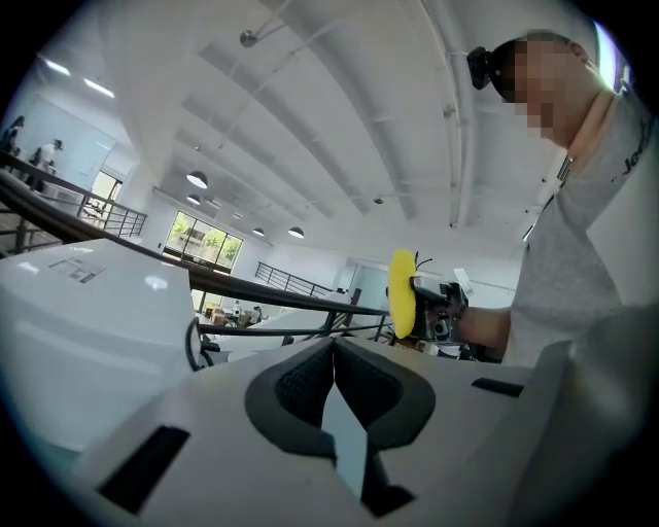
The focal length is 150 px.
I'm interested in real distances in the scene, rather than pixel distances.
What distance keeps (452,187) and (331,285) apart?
4.219 meters

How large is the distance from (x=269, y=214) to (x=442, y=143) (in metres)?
6.585

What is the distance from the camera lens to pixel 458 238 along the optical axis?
3.299 m

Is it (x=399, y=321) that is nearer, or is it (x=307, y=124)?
(x=399, y=321)

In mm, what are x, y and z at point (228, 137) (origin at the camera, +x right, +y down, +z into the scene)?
(-2467, -3000, 2724)

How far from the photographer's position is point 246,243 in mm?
6551

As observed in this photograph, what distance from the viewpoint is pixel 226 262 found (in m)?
6.529

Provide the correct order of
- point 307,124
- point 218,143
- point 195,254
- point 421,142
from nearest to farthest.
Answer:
point 421,142 → point 307,124 → point 218,143 → point 195,254

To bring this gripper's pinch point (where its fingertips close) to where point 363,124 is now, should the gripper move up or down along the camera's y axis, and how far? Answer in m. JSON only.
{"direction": "up", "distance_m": 2.123}

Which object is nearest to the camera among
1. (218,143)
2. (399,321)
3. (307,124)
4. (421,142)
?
(399,321)

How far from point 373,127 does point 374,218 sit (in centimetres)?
307.2

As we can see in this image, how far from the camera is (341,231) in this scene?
17.863 ft

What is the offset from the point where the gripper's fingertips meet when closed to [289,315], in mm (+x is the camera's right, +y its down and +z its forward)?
(-742, 899, 2537)

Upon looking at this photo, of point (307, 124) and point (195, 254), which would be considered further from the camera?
point (195, 254)

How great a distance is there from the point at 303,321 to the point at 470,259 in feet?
13.420

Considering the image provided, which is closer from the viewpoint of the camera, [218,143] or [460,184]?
[460,184]

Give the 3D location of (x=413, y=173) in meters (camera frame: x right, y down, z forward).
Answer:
(1.623, -1.755, 2.620)

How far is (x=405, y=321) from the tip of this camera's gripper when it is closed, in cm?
15.9

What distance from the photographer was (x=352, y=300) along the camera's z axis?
4.419 m

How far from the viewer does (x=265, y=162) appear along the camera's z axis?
350.0 centimetres

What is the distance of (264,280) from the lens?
6.431 meters

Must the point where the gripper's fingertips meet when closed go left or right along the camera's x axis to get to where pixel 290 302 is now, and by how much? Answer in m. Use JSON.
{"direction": "left", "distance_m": 0.215}

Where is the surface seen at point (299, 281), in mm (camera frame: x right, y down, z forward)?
(-1205, 731, 5778)

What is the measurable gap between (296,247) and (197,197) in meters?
4.219

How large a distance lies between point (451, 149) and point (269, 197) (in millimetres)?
5274

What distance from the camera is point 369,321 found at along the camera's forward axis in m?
4.757

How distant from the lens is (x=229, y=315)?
6430mm
